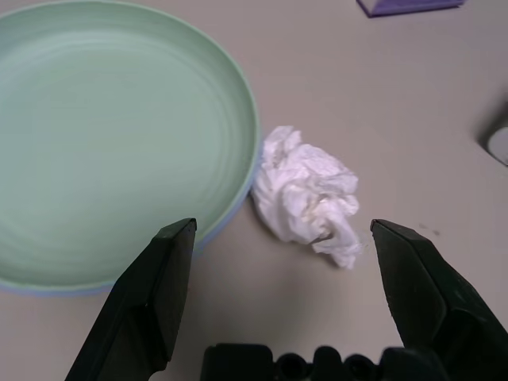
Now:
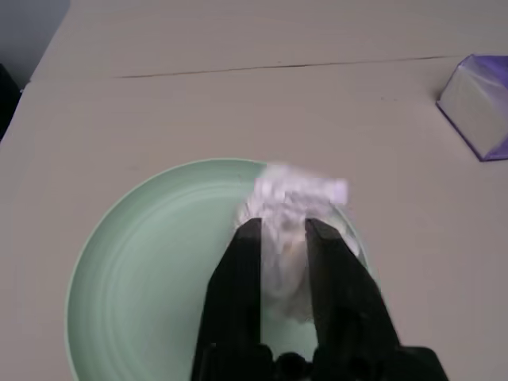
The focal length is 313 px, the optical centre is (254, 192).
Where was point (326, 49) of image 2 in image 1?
out of view
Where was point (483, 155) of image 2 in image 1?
[370, 10]
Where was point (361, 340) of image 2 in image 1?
on the gripper
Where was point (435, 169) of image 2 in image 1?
[326, 25]
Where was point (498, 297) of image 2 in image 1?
[374, 129]
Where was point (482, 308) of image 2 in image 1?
[361, 139]
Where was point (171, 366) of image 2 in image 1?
[48, 217]
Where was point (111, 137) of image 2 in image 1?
out of view
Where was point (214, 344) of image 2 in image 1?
on the gripper
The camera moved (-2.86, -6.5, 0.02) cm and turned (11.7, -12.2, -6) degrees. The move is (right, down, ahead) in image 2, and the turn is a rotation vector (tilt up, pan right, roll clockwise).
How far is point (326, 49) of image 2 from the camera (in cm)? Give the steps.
Same point in image 1: out of view, so can't triangulate
Depth by eye ~ 42.9 cm
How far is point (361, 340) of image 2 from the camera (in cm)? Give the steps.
Same point in image 1: it moves with the camera, so can't triangulate
Depth by eye ~ 6.7 cm
